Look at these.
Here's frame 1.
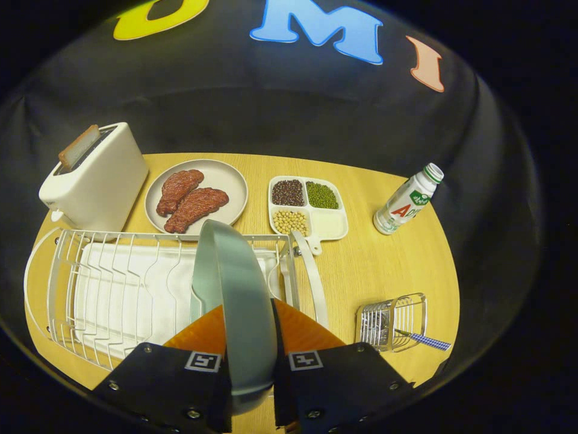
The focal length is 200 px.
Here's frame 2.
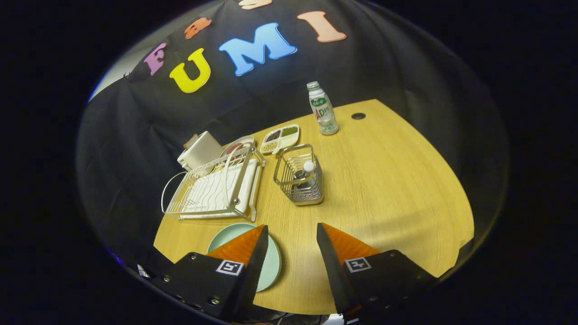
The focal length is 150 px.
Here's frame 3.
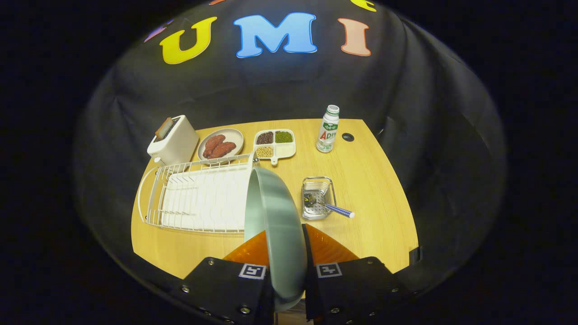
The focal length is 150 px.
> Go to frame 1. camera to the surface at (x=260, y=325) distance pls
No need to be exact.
Relative to the camera, the surface at (x=260, y=325) sits at a depth of 8 cm.
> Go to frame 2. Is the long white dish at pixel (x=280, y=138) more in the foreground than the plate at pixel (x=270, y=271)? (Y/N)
N
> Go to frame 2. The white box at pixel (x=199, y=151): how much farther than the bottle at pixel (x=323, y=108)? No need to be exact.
From the camera, the white box at pixel (x=199, y=151) is more distant than the bottle at pixel (x=323, y=108) by 18 cm.
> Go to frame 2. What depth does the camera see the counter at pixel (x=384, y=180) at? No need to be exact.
As far as I can tell, the counter at pixel (x=384, y=180) is 26 cm from the camera.
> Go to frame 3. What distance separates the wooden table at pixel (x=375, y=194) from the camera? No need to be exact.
The wooden table at pixel (x=375, y=194) has a depth from the camera of 42 cm.
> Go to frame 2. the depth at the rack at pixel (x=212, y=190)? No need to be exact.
Seen from the camera, the rack at pixel (x=212, y=190) lies at a depth of 48 cm.
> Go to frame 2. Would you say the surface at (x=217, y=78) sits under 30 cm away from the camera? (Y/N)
N
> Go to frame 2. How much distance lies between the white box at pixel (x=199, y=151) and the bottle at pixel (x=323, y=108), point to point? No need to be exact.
Measured in 3D, the distance from the white box at pixel (x=199, y=151) to the bottle at pixel (x=323, y=108) is 55 cm.
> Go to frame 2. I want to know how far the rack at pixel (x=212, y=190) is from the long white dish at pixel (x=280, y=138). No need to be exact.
The direct distance between the rack at pixel (x=212, y=190) and the long white dish at pixel (x=280, y=138) works out to 33 cm.
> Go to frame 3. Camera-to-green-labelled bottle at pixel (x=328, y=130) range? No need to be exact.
The depth at the green-labelled bottle at pixel (x=328, y=130) is 44 cm.
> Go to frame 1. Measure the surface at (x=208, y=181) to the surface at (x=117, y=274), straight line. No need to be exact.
The direct distance between the surface at (x=208, y=181) and the surface at (x=117, y=274) works out to 28 cm.
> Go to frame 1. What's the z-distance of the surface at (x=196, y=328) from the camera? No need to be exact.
The surface at (x=196, y=328) sits 8 cm from the camera.
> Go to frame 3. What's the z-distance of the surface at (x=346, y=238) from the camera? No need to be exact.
As far as I can tell, the surface at (x=346, y=238) is 34 cm from the camera.
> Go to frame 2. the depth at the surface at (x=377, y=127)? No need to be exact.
The surface at (x=377, y=127) appears at a camera distance of 40 cm.
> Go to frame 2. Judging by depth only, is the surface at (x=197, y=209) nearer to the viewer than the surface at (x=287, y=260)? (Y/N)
N
